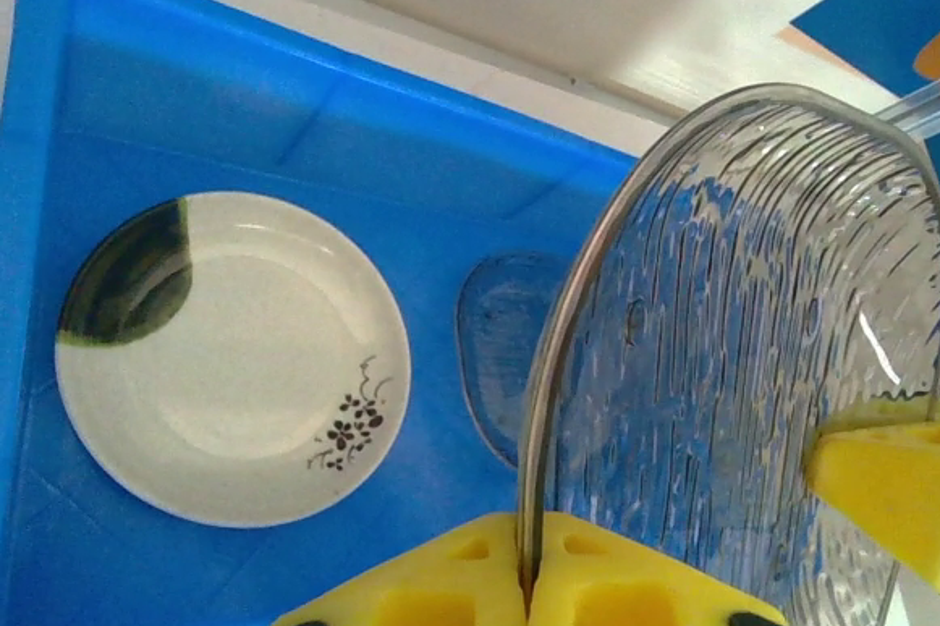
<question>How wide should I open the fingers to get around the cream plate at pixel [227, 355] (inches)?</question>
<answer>5.9 in.</answer>
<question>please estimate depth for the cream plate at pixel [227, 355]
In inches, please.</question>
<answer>11.2 in.</answer>
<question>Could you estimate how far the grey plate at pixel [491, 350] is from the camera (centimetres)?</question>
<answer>37.5 cm.</answer>
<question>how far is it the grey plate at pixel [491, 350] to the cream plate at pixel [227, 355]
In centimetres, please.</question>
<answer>14.6 cm.</answer>
